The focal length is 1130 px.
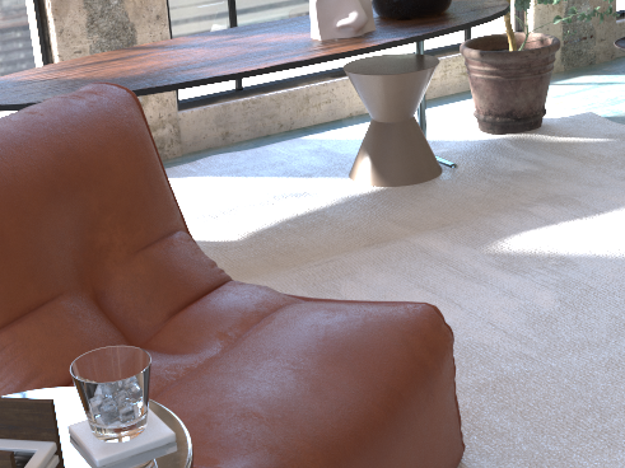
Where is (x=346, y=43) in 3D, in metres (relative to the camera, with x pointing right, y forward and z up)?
(0.11, 3.66, 0.61)

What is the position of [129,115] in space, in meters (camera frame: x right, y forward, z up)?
(-0.37, 2.28, 0.24)

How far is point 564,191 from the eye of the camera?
12.4 ft

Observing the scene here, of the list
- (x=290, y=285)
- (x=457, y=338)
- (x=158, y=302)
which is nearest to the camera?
(x=158, y=302)

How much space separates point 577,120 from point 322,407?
2945 millimetres

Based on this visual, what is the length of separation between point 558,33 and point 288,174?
181cm

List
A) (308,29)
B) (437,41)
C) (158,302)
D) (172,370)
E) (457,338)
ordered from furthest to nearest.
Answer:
(437,41) > (308,29) > (457,338) > (158,302) > (172,370)

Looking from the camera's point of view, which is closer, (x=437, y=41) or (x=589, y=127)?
(x=589, y=127)

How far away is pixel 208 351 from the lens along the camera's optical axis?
6.78ft

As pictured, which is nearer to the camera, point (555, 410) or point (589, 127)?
point (555, 410)

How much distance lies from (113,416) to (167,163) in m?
3.29

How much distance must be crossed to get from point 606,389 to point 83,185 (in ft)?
4.05

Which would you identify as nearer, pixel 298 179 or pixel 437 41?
pixel 298 179

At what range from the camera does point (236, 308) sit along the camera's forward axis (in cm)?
219

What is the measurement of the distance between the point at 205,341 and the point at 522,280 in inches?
49.4

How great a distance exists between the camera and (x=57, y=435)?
3.94ft

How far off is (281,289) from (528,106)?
1670 mm

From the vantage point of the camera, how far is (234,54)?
3.66 metres

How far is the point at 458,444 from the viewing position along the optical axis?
223 centimetres

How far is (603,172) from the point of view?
395 centimetres

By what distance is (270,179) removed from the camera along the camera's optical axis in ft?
13.5

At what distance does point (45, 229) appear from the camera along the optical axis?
6.63 ft

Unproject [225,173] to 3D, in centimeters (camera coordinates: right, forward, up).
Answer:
(-33, 423, 23)
